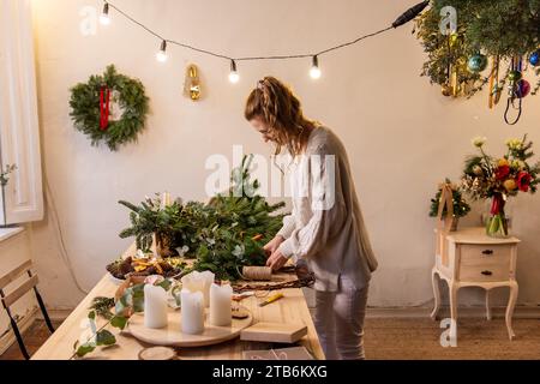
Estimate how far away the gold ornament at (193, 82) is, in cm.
386.7
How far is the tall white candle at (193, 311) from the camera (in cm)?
166.4
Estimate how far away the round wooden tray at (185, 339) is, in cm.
165.2
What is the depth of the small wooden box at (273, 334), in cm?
163.1
